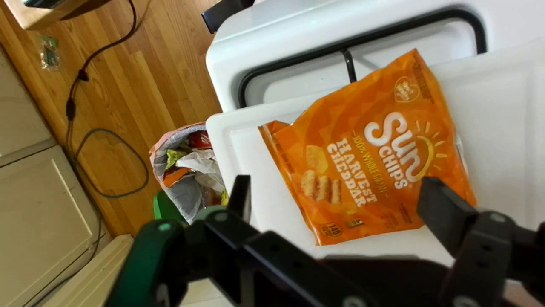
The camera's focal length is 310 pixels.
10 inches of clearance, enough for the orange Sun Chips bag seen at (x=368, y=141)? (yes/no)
yes
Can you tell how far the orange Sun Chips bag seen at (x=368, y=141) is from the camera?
10.1 inches
